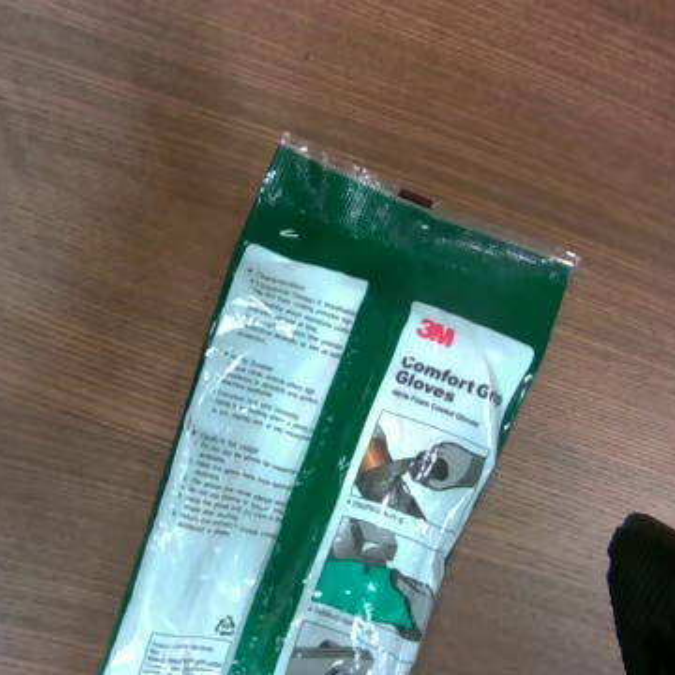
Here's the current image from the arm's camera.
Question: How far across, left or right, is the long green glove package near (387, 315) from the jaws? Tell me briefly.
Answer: Just about 0.039 m to the right.

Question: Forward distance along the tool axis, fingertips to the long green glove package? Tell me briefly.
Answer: 0.156 m forward.

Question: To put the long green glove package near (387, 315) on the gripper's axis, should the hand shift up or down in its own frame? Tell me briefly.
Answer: Shift down.

